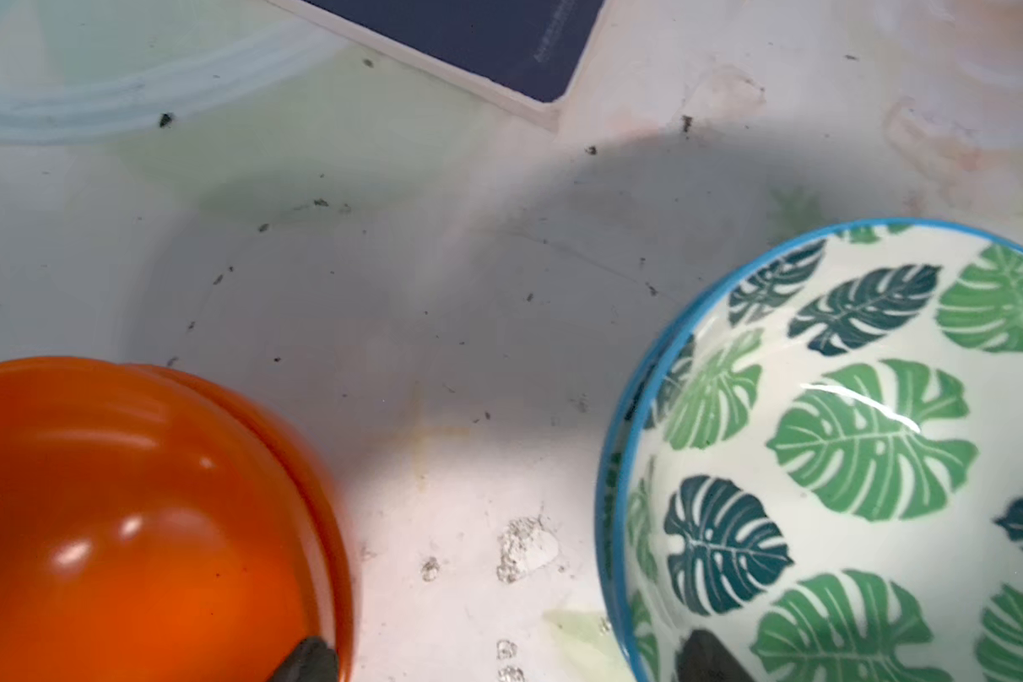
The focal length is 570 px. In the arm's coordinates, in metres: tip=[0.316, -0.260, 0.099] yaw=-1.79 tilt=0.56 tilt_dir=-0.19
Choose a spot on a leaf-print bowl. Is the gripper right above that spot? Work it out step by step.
Leaf-print bowl: at (940, 496)
Going straight down, the gripper lands at: (515, 503)
Gap right in the picture ≈ 0.115 m
Gap up in the picture ≈ 0.008 m
Picture right, in the arm's axes = (cos(yaw), sin(yaw)) = (cos(-1.79), sin(-1.79)) = (-0.217, -0.976)
Picture up, in the arm's axes = (-sin(yaw), cos(yaw)) = (0.976, -0.217)
Move = gap right · picture right + gap up · picture up = 0.115 · (-0.217, -0.976) + 0.008 · (0.976, -0.217) = (-0.017, -0.114) m
Goal = tip + move = (0.316, -0.260) + (-0.017, -0.114) = (0.299, -0.374) m
Distance to move = √((-0.017)² + (-0.114)²) = 0.115 m
Lined up (within 0.02 m)? 0.115 ≥ 0.02, so no
